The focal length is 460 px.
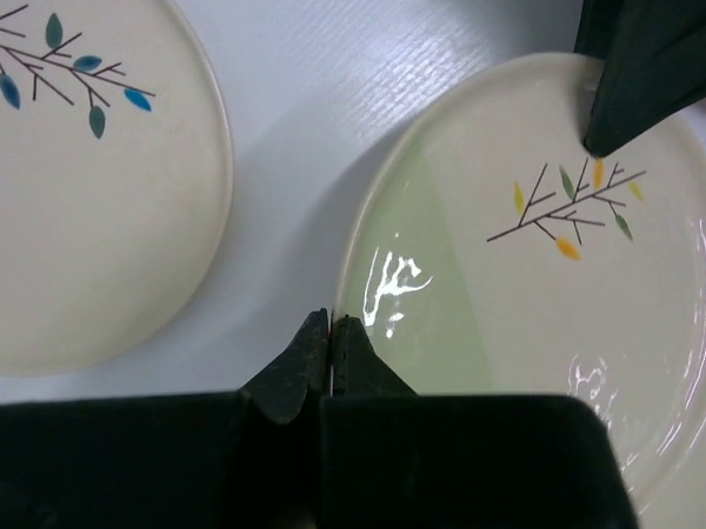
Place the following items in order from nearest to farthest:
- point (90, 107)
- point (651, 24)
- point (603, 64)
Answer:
point (651, 24) → point (603, 64) → point (90, 107)

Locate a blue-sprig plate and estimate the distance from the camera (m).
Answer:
(91,199), 0.214 m

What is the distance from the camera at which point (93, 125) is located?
20.6cm

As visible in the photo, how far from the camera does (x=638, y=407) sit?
20.9 centimetres

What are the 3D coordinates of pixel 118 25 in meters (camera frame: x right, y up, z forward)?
(-0.100, 0.102, 0.198)

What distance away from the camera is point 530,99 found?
0.179m

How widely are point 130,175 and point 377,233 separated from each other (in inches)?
4.89

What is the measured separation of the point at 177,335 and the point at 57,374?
0.065 m

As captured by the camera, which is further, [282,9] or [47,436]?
[282,9]

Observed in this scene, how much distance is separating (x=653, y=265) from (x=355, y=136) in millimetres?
147

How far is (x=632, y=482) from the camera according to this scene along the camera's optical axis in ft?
0.700

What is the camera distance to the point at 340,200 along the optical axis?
22.3 centimetres

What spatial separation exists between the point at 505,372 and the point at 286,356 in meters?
0.120

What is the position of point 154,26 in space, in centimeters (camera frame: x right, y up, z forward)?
(-8.5, 10.2, 19.9)

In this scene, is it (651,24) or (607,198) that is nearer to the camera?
(651,24)

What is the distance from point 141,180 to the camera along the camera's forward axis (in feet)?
0.698

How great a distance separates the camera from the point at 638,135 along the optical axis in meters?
0.180

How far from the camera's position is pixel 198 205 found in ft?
0.710
